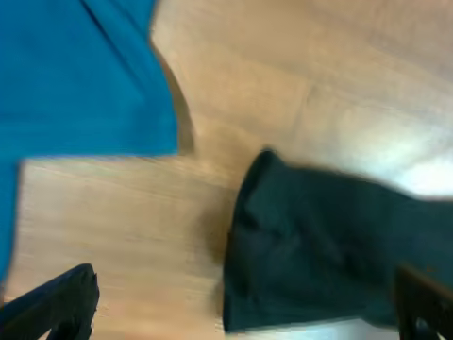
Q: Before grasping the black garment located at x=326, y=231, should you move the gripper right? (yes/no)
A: yes
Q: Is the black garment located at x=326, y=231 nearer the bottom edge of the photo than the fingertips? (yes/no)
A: no
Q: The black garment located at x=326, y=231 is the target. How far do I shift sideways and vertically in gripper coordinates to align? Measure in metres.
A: 0.074 m right; 0.101 m down
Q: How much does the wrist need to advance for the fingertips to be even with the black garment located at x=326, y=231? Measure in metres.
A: approx. 0.156 m
